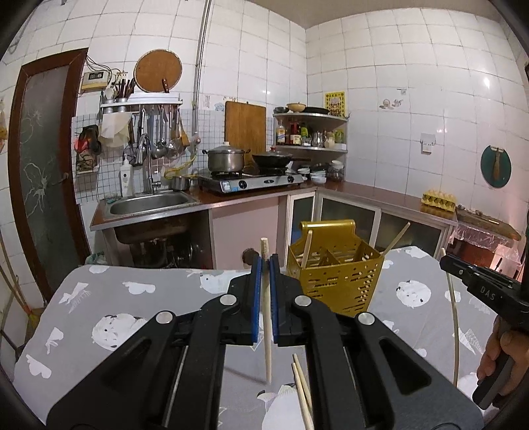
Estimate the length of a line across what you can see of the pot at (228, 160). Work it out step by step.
Physical size ≈ 18.1 cm
Opposite edges: (226, 144), (226, 172)
Size in pixels = 172 - 144 = 28 px
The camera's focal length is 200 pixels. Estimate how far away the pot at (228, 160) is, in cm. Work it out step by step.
Distance from the camera = focal length * physical size / size in pixels = 200 * 18.1 / 28 = 129.3 cm
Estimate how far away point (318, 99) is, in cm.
200.3
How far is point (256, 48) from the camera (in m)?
1.523
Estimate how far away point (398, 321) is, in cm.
28.5
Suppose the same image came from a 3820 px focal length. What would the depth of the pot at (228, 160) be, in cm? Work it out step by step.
Distance from the camera = focal length * physical size / size in pixels = 3820 * 18.1 / 28 = 2469.4 cm
